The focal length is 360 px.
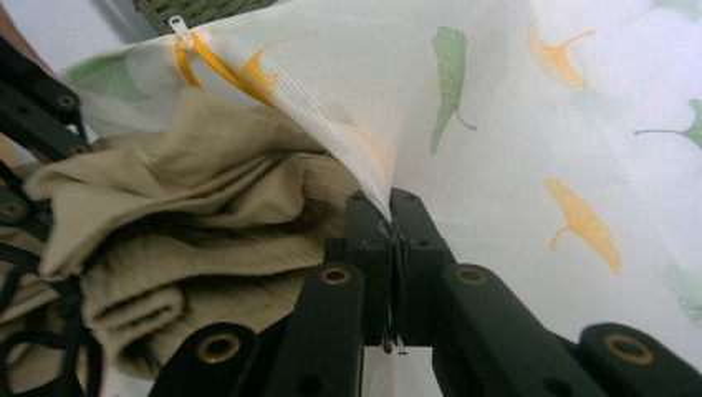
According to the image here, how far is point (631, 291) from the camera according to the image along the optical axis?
0.195 meters

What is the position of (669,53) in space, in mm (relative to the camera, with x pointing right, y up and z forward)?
(217, 98, 243)

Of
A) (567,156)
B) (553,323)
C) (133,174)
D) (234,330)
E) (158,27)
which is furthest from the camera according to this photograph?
(158,27)

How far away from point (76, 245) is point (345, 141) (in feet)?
0.318

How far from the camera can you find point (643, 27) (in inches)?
9.96

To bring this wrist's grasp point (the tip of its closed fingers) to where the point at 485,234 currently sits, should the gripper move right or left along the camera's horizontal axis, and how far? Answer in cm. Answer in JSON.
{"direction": "right", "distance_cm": 7.2}

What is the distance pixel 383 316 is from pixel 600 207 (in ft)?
0.639

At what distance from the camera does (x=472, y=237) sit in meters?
0.215

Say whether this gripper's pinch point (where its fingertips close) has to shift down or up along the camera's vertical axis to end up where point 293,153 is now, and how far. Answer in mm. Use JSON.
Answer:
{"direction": "up", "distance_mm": 28}

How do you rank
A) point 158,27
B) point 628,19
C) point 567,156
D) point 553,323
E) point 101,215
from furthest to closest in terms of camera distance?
point 158,27 > point 628,19 > point 567,156 > point 553,323 > point 101,215

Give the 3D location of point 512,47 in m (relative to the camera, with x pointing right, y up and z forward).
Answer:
(0.116, 0.108, 0.257)

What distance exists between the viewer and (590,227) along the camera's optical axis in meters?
0.210

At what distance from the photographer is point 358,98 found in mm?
160

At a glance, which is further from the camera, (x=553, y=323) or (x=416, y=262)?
(x=553, y=323)

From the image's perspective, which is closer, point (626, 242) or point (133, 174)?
point (133, 174)

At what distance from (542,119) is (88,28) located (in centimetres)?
37.0

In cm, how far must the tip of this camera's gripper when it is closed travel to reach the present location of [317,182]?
6.6

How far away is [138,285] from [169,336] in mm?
24

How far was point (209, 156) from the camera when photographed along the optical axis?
15.8 centimetres

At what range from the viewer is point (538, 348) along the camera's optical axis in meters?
0.053

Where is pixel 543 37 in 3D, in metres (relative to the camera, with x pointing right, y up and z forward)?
(0.140, 0.116, 0.258)

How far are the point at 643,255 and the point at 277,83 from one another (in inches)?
8.53

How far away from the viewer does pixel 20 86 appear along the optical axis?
0.165 meters

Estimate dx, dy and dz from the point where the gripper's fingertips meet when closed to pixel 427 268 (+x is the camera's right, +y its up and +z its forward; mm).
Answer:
(8, -9, -33)

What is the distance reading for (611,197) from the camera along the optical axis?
214 millimetres

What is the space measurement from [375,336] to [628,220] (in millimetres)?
204
